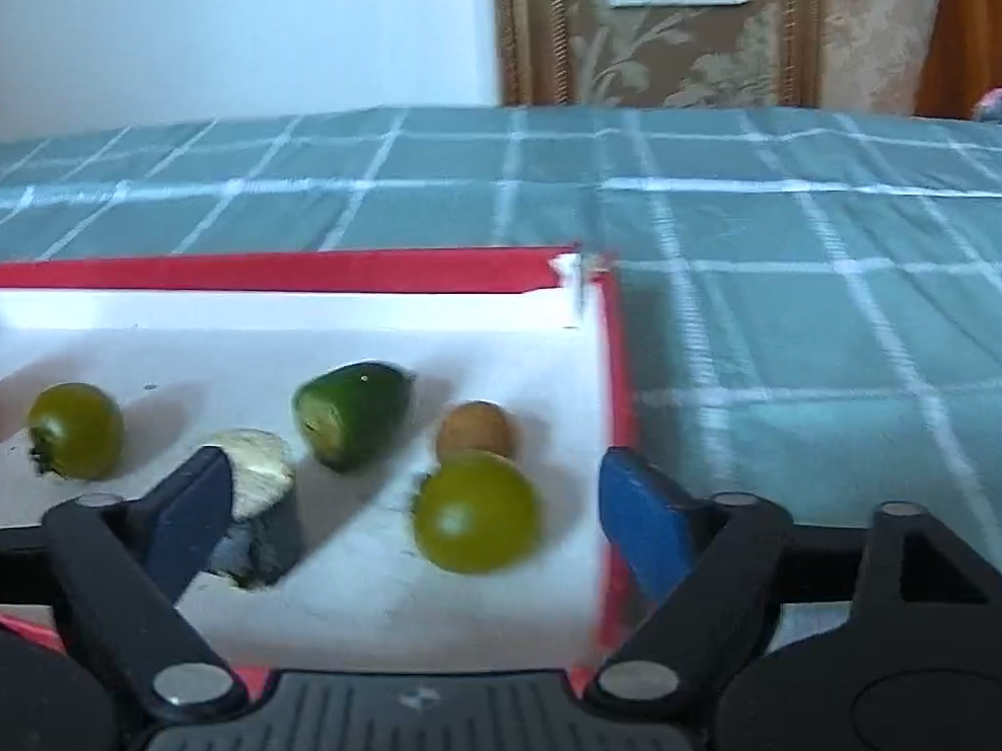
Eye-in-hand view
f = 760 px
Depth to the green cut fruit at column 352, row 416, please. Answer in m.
0.231 metres.

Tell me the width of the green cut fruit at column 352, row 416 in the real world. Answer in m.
0.038 metres.

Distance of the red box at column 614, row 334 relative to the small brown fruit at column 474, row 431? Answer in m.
0.057 metres.

